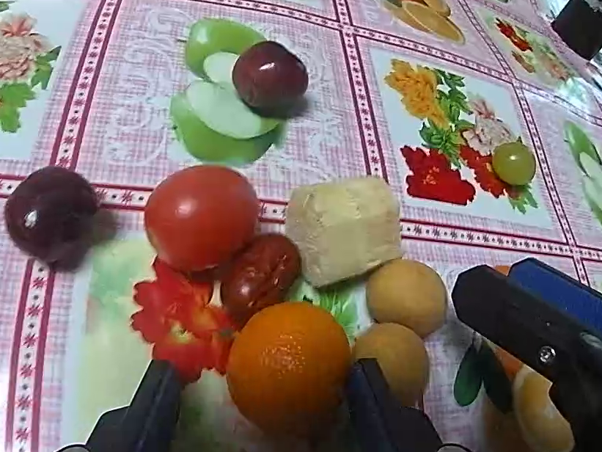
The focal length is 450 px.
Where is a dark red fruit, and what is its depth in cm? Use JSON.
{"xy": [50, 211], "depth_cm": 11.7}
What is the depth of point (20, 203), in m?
0.116
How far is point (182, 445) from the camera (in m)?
0.118
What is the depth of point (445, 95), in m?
0.221
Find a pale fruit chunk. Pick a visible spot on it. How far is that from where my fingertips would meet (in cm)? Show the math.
Where the fingertips would meet: pixel (261, 371), depth ≈ 13.1 cm
Pale fruit chunk: pixel (343, 224), depth ≈ 13.4 cm
Forward = object depth - fingertip depth = 13.4 - 13.1 = 0.3 cm
Right of the fingertips ≈ 2.5 cm
Down from the fingertips ≈ -4.3 cm
Straight-line distance = sqrt(forward^2 + right^2 + down^2) = sqrt(0.3^2 + 2.5^2 + (-4.3)^2) = 5.0 cm
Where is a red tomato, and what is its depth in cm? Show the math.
Pixel: (201, 214)
Opposite edges: (150, 242), (254, 190)
Apparent size = sqrt((254 - 150)^2 + (242 - 190)^2) = 116 px
Physical size ≈ 3.3 cm
Depth = focal length * physical size / apparent size = 450 * 3.3 / 116 = 12.8 cm
